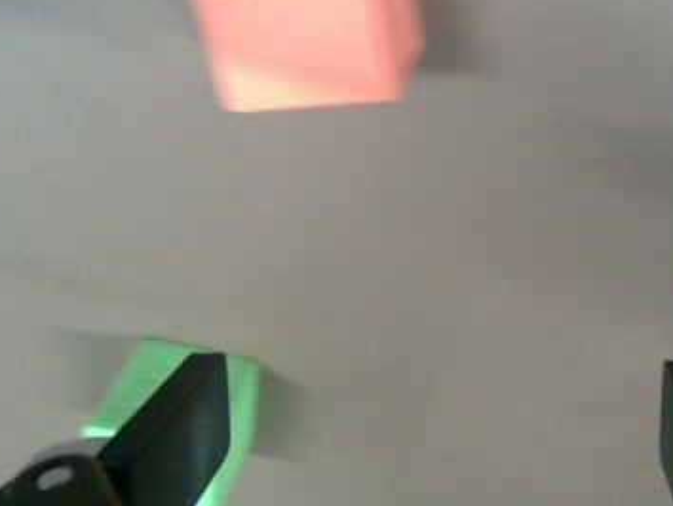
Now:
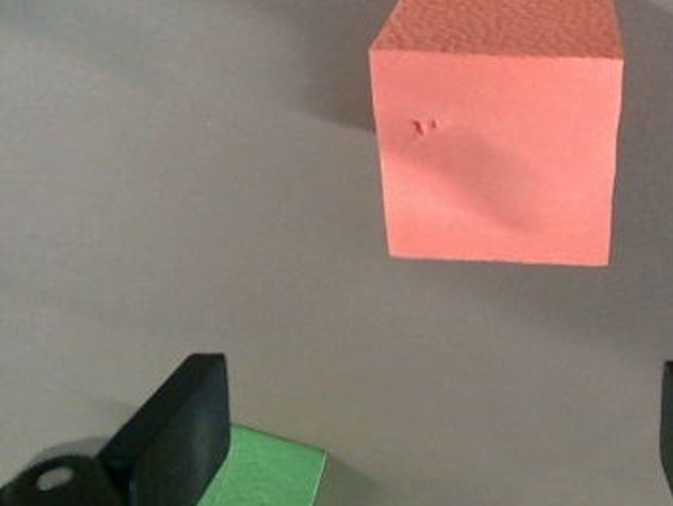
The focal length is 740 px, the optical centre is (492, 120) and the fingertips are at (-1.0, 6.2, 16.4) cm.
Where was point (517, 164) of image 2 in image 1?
[307, 16]
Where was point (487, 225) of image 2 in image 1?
[298, 73]
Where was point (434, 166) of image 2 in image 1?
[247, 28]
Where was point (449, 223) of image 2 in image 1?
[270, 75]
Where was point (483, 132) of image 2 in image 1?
out of view
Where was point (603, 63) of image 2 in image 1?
out of view
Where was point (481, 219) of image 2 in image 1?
[293, 69]
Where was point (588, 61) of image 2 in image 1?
out of view
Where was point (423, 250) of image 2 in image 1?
[259, 104]
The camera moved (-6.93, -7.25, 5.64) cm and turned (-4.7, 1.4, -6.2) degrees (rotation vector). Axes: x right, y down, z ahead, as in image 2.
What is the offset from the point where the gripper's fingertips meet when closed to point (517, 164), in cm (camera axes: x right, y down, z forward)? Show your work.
In image 1: (307, 16)
Lens distortion: small
Without the rotation = (307, 16) rotated by (4.7, -1.4, 6.2) degrees = (300, -68)
Parallax in y = -68 − 164 = -232 px
Pixels from centre = -68 − 120 = -188 px
Depth = (focal length × move down − pixels from centre × move ahead) ÷ parallax = (740 × (-7.25) − (-188) × 5.64) ÷ (-232) = (-5365 − (-1060.32)) ÷ (-232) = -4304.68 ÷ (-232) = 18.6 cm
Right of the camera = (x − centre x) × depth ÷ focal length = (517 − 492) × 18.6 ÷ 740 = 0.6 cm
Down from the camera = (y − centre y) × depth ÷ focal length = (164 − 120) × 18.6 ÷ 740 = 1.1 cm
From the fingertips = (right, down, depth) − fingertips = (0.6, 1.1, 18.6) − (-1.0, 6.2, 16.4) = (1.6, -5.1, 2.2) cm
If I closed now, would that point be between the fingertips? no
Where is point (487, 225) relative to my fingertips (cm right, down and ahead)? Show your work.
In image 1: (298, 73)
Lens distortion: small
Without the rotation = (298, 73) rotated by (4.7, -1.4, 6.2) degrees = (286, -11)
Parallax in y = -11 − 225 = -236 px
Pixels from centre = -11 − 120 = -131 px
Depth = (focal length × move down − pixels from centre × move ahead) ÷ parallax = (740 × (-7.25) − (-131) × 5.64) ÷ (-236) = (-5365 − (-738.84)) ÷ (-236) = -4626.16 ÷ (-236) = 19.6 cm
Right of the camera = (x − centre x) × depth ÷ focal length = (487 − 492) × 19.6 ÷ 740 = -0.1 cm
Down from the camera = (y − centre y) × depth ÷ focal length = (225 − 120) × 19.6 ÷ 740 = 2.8 cm
From the fingertips = (right, down, depth) − fingertips = (-0.1, 2.8, 19.6) − (-1.0, 6.2, 16.4) = (0.9, -3.4, 3.2) cm
If I closed now, would that point be between the fingertips? no
